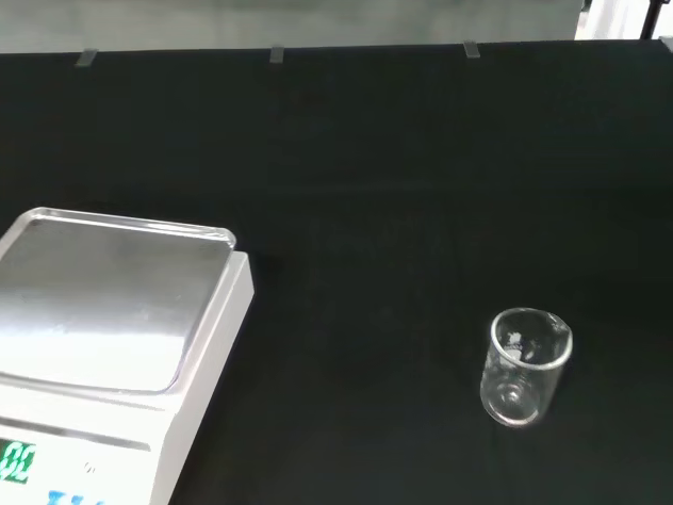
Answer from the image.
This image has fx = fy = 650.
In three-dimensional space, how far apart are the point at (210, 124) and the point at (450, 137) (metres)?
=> It's about 0.284 metres.
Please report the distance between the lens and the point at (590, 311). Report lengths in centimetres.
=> 56.0 centimetres.
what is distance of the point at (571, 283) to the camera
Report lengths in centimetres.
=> About 58.4 centimetres from the camera.
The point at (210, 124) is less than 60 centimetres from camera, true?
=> No
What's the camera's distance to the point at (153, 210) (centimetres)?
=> 66.4 centimetres, roughly.
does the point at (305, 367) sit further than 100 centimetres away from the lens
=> No
